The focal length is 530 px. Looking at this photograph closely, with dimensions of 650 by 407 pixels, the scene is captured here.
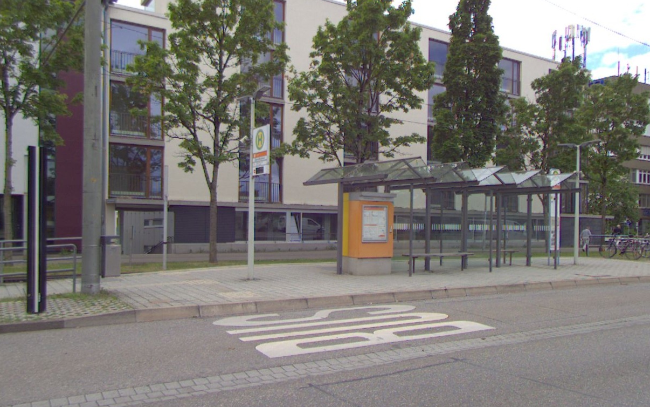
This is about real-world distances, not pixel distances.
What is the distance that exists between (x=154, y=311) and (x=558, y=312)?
6.89 metres

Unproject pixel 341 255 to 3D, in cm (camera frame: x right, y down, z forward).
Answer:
(41, 129, 1361)

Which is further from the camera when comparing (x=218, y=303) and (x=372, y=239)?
(x=372, y=239)

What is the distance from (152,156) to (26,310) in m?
20.2

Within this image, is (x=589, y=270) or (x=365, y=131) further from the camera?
(x=365, y=131)

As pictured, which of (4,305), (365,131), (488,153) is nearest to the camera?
(4,305)

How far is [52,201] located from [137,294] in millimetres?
15711

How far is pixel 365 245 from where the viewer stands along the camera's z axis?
43.3 ft

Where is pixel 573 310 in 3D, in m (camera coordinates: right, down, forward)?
(4.44, 1.84, 9.62)

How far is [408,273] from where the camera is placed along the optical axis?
41.9ft

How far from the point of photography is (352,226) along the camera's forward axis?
13118 mm

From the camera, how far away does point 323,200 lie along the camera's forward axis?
98.5 ft

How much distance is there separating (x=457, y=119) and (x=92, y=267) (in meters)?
20.0

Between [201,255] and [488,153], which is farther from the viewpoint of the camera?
[488,153]

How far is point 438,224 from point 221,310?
28.2 feet

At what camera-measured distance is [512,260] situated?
17228 millimetres

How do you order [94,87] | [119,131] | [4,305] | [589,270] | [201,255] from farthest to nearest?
[119,131], [201,255], [589,270], [94,87], [4,305]

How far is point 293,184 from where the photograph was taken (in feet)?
95.0

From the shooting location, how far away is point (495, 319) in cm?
860

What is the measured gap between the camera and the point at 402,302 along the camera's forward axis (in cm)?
987

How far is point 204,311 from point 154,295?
1.06 m

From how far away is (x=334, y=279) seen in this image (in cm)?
1157

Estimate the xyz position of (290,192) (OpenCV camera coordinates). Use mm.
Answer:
(-1906, -563, 28855)
